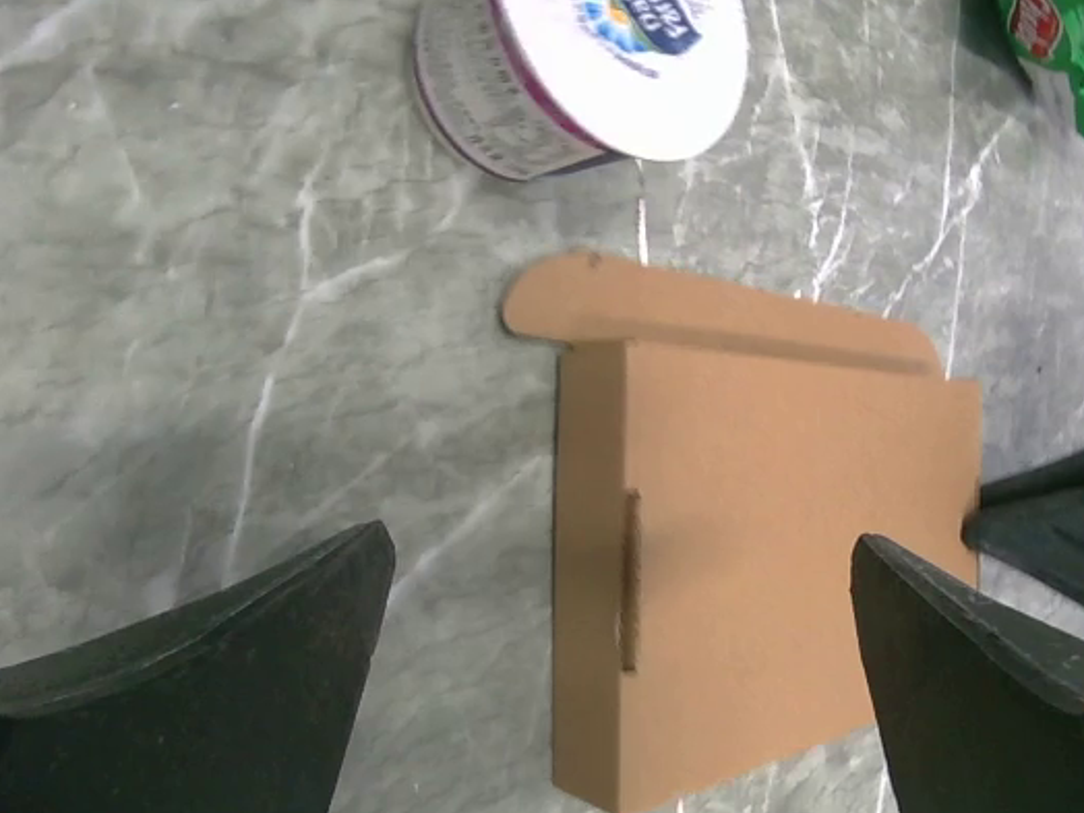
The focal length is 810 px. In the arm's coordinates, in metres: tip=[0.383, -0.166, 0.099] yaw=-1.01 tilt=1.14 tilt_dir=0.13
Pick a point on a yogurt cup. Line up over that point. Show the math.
Yogurt cup: at (561, 63)
Where the gripper would land: (411, 537)
Error right in the picture ≈ -0.003 m
Error up in the picture ≈ 0.100 m
Picture right, in the arm's axes = (cos(yaw), sin(yaw)) = (cos(-1.01), sin(-1.01)) = (0.532, -0.847)
Picture up, in the arm's axes = (-sin(yaw), cos(yaw)) = (0.847, 0.532)
Move = error right × picture right + error up × picture up = -0.003 × (0.532, -0.847) + 0.100 × (0.847, 0.532) = (0.083, 0.056) m
New position = tip + move = (0.383, -0.166) + (0.083, 0.056) = (0.466, -0.110) m
Distance to move = √(0.083² + 0.056²) = 0.100 m
Lined up before moving (within 0.02 m)? 0.100 ≥ 0.02, so no
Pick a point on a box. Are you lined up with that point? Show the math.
Box: at (745, 427)
Where the gripper would land: (411, 537)
Error right in the picture ≈ 0.091 m
Error up in the picture ≈ 0.035 m
Picture right, in the arm's axes = (cos(yaw), sin(yaw)) = (cos(-1.01), sin(-1.01)) = (0.532, -0.847)
Picture up, in the arm's axes = (-sin(yaw), cos(yaw)) = (0.847, 0.532)
Move = error right × picture right + error up × picture up = 0.091 × (0.532, -0.847) + 0.035 × (0.847, 0.532) = (0.078, -0.058) m
New position = tip + move = (0.383, -0.166) + (0.078, -0.058) = (0.461, -0.224) m
Distance to move = √(0.078² + (-0.058)²) = 0.097 m
Lined up (within 0.02 m)? 0.097 ≥ 0.02, so no
